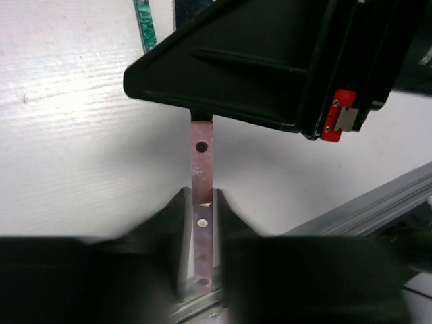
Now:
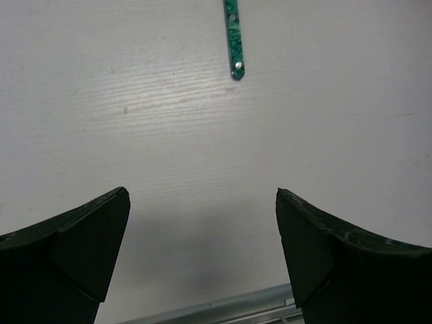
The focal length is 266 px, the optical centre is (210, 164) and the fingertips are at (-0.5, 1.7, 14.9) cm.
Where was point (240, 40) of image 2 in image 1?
[151, 23]
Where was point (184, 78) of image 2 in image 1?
[94, 62]
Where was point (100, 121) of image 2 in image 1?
out of view
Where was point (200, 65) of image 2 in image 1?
[111, 49]
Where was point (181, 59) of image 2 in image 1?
[89, 41]
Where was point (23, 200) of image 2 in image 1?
out of view
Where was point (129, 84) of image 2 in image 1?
[26, 68]
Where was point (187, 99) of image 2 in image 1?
[100, 85]
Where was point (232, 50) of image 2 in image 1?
[144, 33]
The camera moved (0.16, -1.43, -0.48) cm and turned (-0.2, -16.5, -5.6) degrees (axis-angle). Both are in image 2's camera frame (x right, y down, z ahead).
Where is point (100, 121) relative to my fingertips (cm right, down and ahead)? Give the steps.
In image 1: out of view, so can't triangulate
Estimated depth ≈ 24.5 cm
Right of the camera ≈ -10.3 cm
Down from the camera ≈ -4.0 cm
Offset = (right, down, depth) − fingertips = (-10.3, -4.0, 24.5) − (-0.5, 1.7, 14.9) = (-9.8, -5.7, 9.6) cm
If I closed now, would that point be between the fingertips? no
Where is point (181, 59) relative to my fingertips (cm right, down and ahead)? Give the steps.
In image 1: (89, 41)
Lens distortion: small
Corrected for the turn = (89, 41) rotated by (0.2, 16.5, 5.6) degrees = (184, 42)
Shift in y = 42 − 59 = -17 px
Pixels from centre = 42 − 164 = -122 px
Depth = (focal length × move down − pixels from centre × move ahead) ÷ shift = (266 × (-1.43) − (-122) × (-0.48)) ÷ (-17) = (-380.38 − 58.56) ÷ (-17) = -438.94 ÷ (-17) = 25.8 cm
Right of the camera = (x − centre x) × depth ÷ focal length = (181 − 210) × 25.8 ÷ 266 = -2.8 cm
Down from the camera = (y − centre y) × depth ÷ focal length = (59 − 164) × 25.8 ÷ 266 = -10.2 cm
Offset = (right, down, depth) − fingertips = (-2.8, -10.2, 25.8) − (-0.5, 1.7, 14.9) = (-2.3, -11.9, 10.9) cm
If I closed now, would that point be between the fingertips? no
